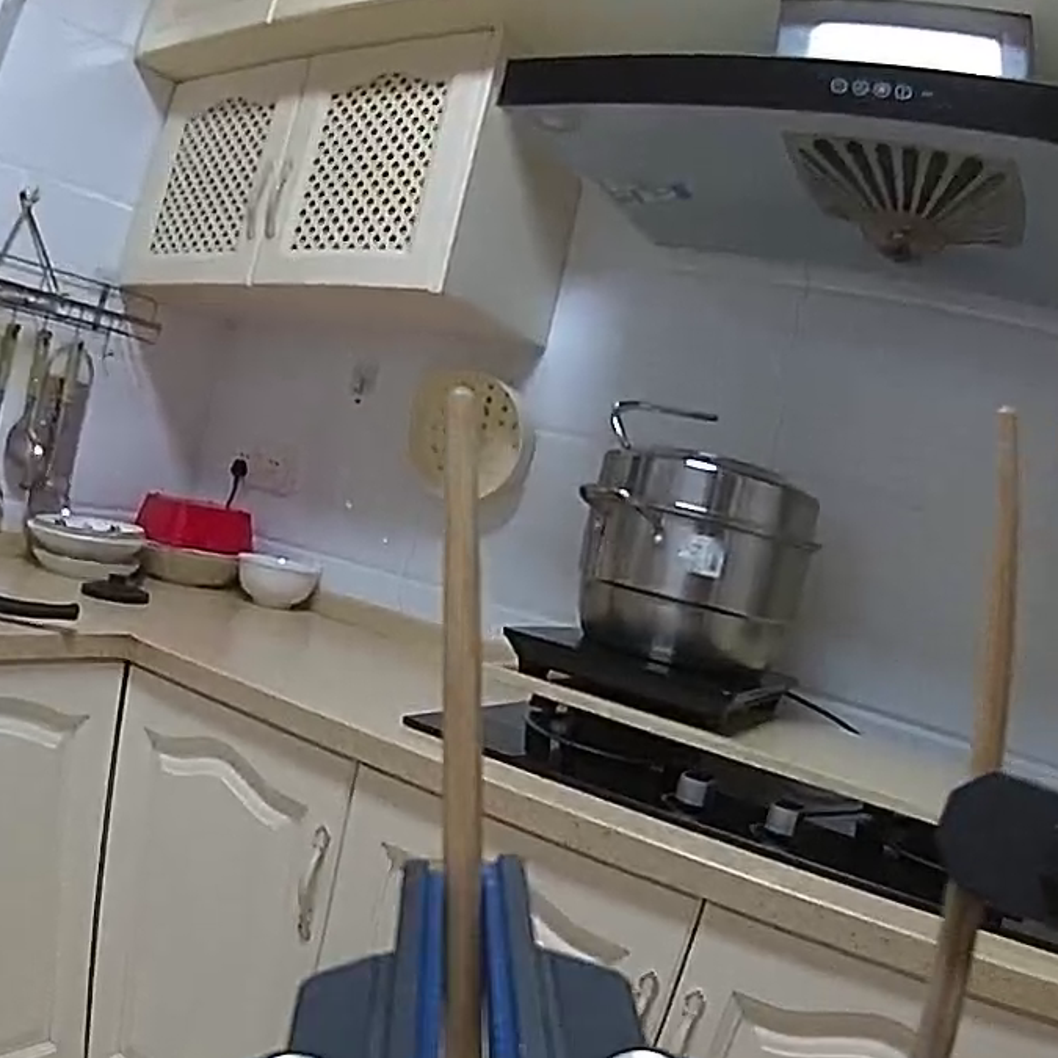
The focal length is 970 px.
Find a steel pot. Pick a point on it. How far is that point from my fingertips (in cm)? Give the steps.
Where the fingertips would meet: pixel (451, 898), depth ~ 13.1 cm
Steel pot: pixel (699, 550), depth ~ 104.9 cm
Forward = object depth - fingertip depth = 104.9 - 13.1 = 91.8 cm
Right of the fingertips ~ 27.5 cm
Down from the fingertips ~ -14.2 cm
Distance = sqrt(forward**2 + right**2 + down**2) = sqrt(91.8**2 + 27.5**2 + (-14.2)**2) = 96.9 cm
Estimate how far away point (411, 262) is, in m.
1.307
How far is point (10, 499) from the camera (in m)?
1.614
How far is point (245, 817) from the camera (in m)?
1.135
